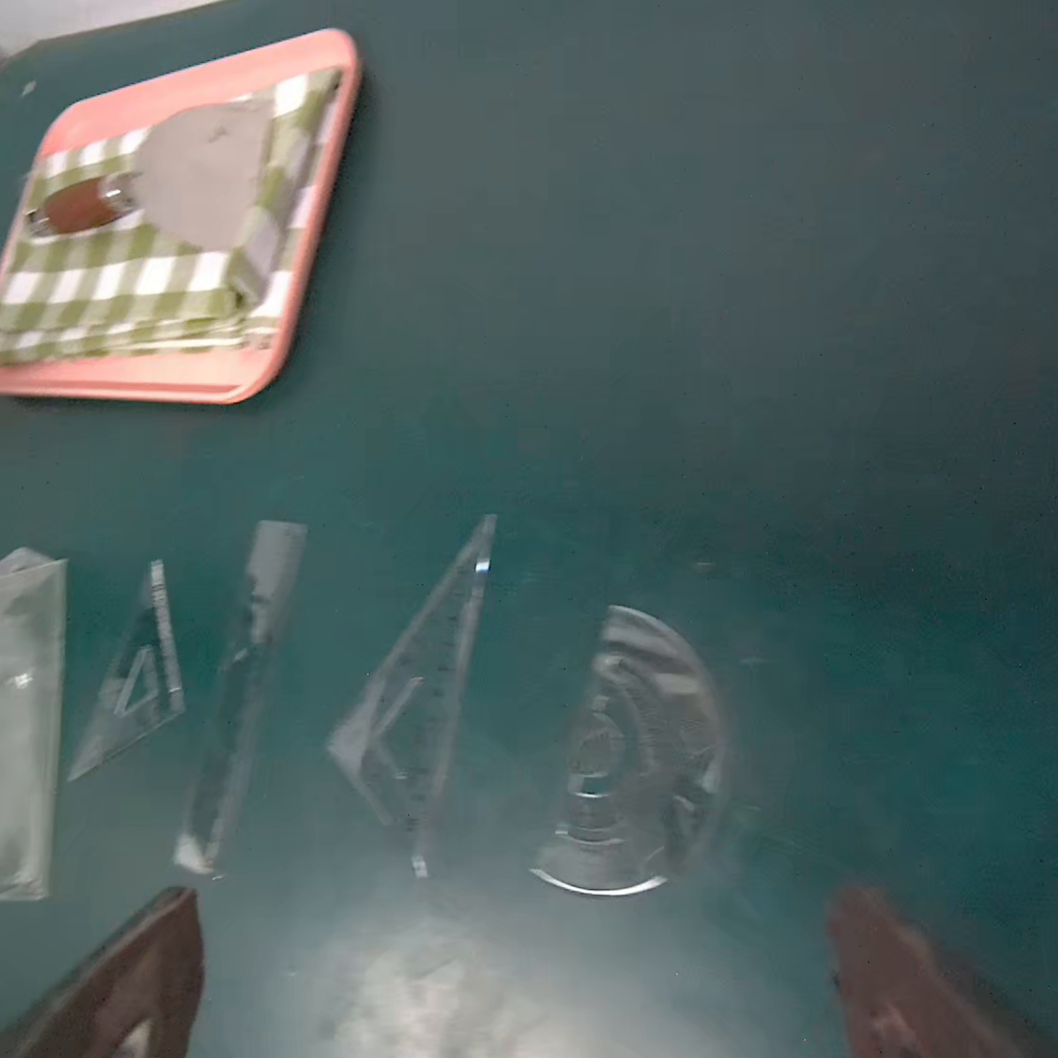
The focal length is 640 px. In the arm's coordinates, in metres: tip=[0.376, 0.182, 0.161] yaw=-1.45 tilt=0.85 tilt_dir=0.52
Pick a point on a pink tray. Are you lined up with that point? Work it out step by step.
Pink tray: at (210, 376)
Spot straight below the gripper: (679, 845)
Error right in the image ≈ -0.251 m
Error up in the image ≈ 0.231 m
Image right, in the arm's axes = (cos(yaw), sin(yaw)) = (cos(-1.45), sin(-1.45)) = (0.121, -0.993)
Image up, in the arm's axes = (-sin(yaw), cos(yaw)) = (0.993, 0.121)
Move = error right × image right + error up × image up = -0.251 × (0.121, -0.993) + 0.231 × (0.993, 0.121) = (0.199, 0.277) m
New position = tip + move = (0.376, 0.182) + (0.199, 0.277) = (0.575, 0.459) m
Length of the move = √(0.199² + 0.277²) = 0.341 m
Lined up (within 0.02 m)? 0.341 ≥ 0.02, so no
